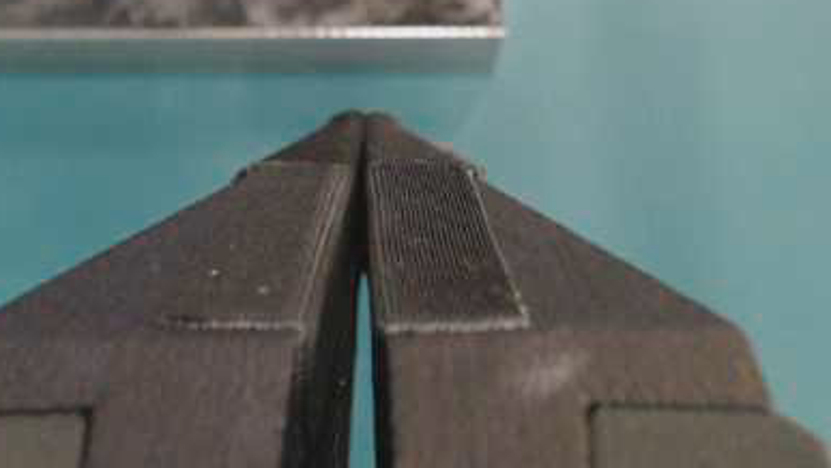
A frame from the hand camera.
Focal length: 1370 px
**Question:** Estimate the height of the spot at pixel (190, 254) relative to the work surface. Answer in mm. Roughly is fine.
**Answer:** 218mm

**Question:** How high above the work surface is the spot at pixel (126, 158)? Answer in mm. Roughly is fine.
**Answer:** 0mm

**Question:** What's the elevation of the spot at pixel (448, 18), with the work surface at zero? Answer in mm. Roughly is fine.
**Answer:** 21mm

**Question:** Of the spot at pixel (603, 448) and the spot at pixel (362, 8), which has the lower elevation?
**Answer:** The spot at pixel (362, 8)

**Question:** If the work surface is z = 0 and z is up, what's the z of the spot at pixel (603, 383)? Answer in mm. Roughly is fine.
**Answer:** 234mm

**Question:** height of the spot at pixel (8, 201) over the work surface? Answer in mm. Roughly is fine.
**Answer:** 0mm

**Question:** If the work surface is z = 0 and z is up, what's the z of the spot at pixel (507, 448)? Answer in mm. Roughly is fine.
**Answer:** 236mm

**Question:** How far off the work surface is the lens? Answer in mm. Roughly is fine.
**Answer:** 304mm

